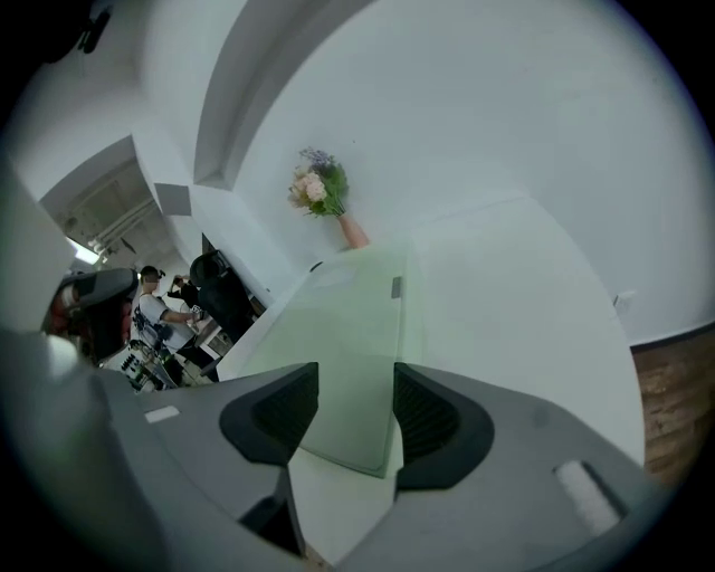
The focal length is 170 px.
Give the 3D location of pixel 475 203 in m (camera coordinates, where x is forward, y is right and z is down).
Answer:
(0.350, 0.297, -0.199)

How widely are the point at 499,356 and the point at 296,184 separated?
1.648 ft

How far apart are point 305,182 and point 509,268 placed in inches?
17.08

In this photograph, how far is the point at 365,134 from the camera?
355 millimetres

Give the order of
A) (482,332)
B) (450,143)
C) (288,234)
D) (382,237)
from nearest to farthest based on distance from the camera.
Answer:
(482,332), (450,143), (382,237), (288,234)

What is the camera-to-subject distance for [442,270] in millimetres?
262

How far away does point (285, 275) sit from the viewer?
1.006 meters

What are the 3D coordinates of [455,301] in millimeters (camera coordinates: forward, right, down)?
(202, 129, 23)

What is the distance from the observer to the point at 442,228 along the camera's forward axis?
14.87 inches

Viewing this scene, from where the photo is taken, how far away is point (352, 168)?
437 millimetres

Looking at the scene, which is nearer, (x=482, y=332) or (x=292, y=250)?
(x=482, y=332)

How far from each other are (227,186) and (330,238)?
75.6cm

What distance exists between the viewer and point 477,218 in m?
0.330

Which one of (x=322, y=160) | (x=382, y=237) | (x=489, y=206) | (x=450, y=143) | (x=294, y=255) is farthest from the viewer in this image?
(x=294, y=255)

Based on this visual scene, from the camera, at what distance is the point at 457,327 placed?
0.172 meters

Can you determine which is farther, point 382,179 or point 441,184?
point 382,179

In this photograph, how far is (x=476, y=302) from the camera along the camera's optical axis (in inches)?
7.17

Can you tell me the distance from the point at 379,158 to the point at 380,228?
215 mm

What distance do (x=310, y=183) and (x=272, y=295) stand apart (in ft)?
2.554

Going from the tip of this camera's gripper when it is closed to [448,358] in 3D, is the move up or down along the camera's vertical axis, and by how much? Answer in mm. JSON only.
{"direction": "down", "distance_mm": 23}

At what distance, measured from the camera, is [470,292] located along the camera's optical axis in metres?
0.198

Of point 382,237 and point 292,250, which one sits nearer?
point 382,237

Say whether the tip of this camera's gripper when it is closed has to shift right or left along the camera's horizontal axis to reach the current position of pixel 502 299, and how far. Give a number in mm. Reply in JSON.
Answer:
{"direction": "right", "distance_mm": 177}

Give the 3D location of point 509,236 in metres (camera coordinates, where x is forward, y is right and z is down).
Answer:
(0.229, 0.266, -0.082)

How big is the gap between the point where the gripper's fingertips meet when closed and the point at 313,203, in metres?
0.401

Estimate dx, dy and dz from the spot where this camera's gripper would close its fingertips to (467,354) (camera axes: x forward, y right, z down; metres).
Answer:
(0.036, 0.117, 0.018)

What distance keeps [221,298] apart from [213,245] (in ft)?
1.345
